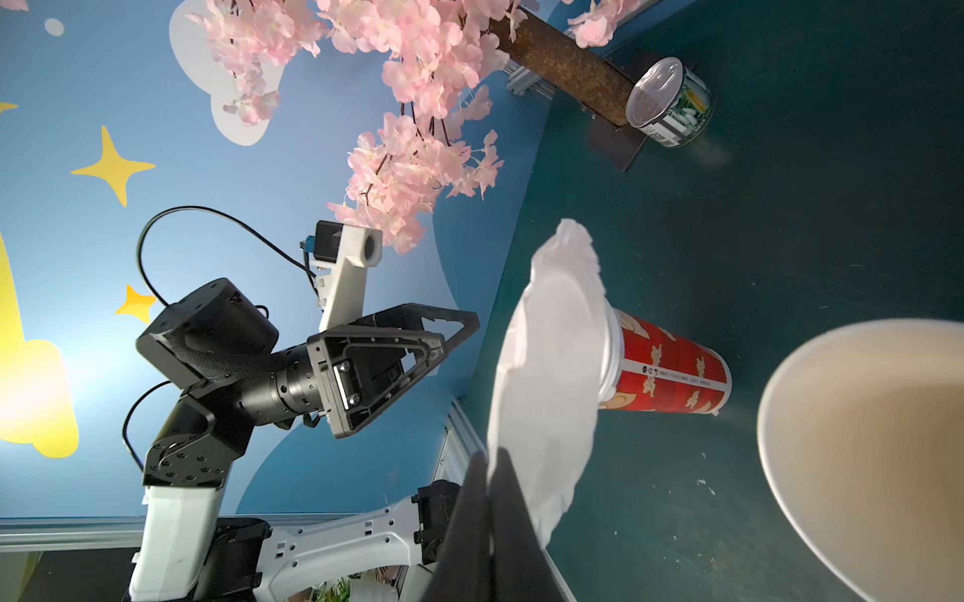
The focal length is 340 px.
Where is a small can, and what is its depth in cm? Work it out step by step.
Location: (671, 99)
Edge pixels: (640, 78), (700, 132)
Size in the image = √((700 - 640)² + (132 - 78)²) = 81 px
True size ≈ 9.4 cm
Distance = focal length × true size / size in the image = 340 × 9.4 / 81 = 39.5 cm
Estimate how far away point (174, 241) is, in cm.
57.6
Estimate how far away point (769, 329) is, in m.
0.29
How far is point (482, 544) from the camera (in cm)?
6.5
